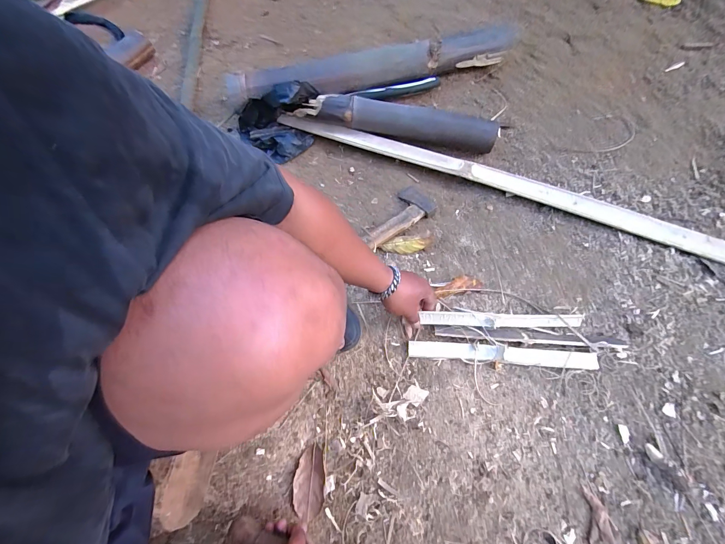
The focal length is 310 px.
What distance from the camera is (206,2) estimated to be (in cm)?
103.9

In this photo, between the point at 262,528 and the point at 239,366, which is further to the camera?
the point at 262,528

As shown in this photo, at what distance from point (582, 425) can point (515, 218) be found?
39.9 cm

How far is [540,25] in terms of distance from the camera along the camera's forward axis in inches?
36.22

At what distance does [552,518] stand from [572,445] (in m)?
0.109

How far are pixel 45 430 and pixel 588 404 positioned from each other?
66.4cm

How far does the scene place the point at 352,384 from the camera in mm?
561

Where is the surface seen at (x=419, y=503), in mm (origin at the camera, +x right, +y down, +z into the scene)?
(89, 360, 488)

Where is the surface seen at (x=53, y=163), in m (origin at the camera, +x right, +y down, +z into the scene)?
(-0.126, -0.045, 0.128)

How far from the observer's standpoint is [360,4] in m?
1.015

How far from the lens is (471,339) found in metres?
0.558

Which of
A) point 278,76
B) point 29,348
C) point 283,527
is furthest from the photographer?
point 278,76

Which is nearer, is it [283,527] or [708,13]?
[283,527]

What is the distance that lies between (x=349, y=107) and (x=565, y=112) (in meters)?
0.548

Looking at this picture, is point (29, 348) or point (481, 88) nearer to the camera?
point (29, 348)

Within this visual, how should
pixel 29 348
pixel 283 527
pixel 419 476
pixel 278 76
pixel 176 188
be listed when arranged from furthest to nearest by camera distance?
pixel 278 76 → pixel 419 476 → pixel 283 527 → pixel 176 188 → pixel 29 348

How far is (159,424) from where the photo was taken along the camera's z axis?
0.191 metres

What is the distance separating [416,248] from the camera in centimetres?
63.7

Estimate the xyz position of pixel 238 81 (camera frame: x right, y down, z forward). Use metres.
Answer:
(-0.297, -0.458, 0.755)

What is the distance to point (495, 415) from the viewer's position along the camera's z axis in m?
0.525

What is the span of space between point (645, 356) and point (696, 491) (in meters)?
0.196

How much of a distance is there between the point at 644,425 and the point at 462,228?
0.449 metres

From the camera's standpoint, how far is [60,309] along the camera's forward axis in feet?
0.433
